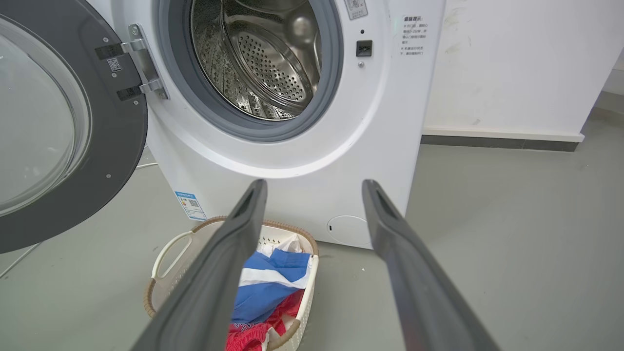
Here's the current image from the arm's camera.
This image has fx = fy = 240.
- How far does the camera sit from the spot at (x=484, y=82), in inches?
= 32.6
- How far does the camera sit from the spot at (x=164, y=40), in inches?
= 17.0
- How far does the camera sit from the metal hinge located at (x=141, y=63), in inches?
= 17.8
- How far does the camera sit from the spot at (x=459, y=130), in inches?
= 37.1
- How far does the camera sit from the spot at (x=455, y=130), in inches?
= 37.2
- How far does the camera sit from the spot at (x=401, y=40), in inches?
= 12.4
